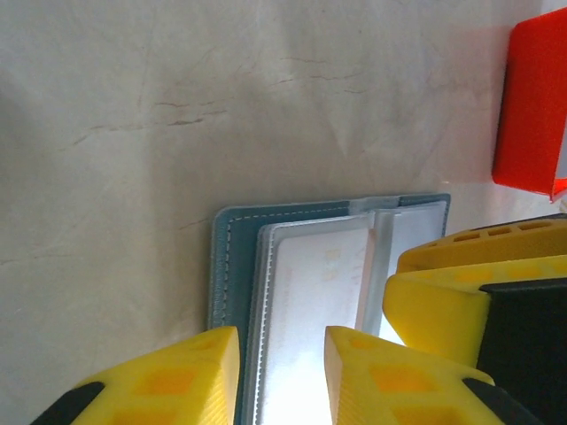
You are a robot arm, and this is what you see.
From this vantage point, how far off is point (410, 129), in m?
0.169 m from the camera.

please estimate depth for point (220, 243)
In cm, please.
Around 9.7 cm.

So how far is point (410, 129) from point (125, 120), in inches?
Close to 5.3 in.

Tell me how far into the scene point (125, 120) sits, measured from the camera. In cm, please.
That's 7.9 cm.

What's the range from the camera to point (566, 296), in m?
Roughly 0.077 m.

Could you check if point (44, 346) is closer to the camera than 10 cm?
yes

